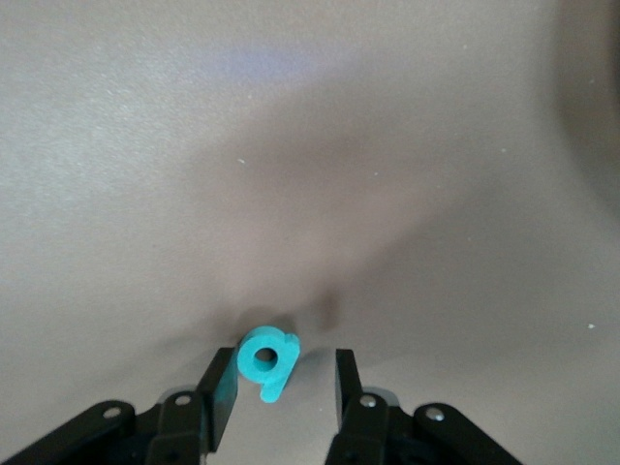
What is the distance between the camera and the point at (206, 143)? In cm, please.
Answer: 14.3 centimetres.
What's the distance between the point at (225, 290) and the point at (346, 386)? In cm, please.
Answer: 6.4 centimetres.
Could you check if the point at (119, 292) is closer to the camera than 10 centimetres? True or false?
Answer: False.
Range to the point at (24, 55)? In cm, please.
Answer: 13.1 centimetres.
ok so the point at (234, 57) and the point at (225, 290), which one is further away from the camera in this shot
Answer: The point at (225, 290).
So how far away from us is the point at (139, 15) in this picture? In cm, please.
Answer: 13.0 centimetres.
